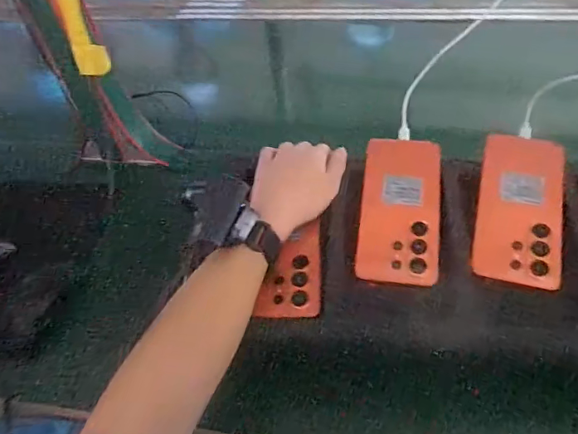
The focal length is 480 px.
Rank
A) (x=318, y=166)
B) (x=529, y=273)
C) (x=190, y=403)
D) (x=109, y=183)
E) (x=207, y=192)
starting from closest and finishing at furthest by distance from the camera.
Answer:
1. (x=190, y=403)
2. (x=529, y=273)
3. (x=318, y=166)
4. (x=109, y=183)
5. (x=207, y=192)

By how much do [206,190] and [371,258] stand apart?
462 millimetres

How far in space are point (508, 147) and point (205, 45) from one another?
1.391 metres

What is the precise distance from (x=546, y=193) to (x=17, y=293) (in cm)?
66.8

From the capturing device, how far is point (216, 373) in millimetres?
384

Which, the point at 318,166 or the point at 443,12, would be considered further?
the point at 443,12

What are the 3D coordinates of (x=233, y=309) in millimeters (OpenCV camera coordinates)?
(-44, 74, 390)

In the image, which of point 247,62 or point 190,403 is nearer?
point 190,403

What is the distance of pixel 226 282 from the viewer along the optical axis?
39.1cm

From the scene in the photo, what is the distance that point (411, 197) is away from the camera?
1.622ft

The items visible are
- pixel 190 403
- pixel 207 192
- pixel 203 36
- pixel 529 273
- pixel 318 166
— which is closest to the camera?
pixel 190 403

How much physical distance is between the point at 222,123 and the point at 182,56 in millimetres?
274

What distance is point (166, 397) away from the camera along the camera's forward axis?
35.4 cm

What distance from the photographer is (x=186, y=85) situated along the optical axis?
1.630m

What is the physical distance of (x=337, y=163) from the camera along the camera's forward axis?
51.7 centimetres

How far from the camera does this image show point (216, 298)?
0.383m

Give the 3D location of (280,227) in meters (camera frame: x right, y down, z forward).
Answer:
(-0.008, 0.010, 0.453)

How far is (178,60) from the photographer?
65.72 inches

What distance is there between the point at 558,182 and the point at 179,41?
1.435m

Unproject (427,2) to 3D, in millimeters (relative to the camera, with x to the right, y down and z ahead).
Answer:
(352, -544, 1214)

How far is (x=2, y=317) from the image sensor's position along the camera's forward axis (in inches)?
26.49

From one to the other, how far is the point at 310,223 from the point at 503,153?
0.711 ft

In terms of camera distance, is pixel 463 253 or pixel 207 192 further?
pixel 207 192
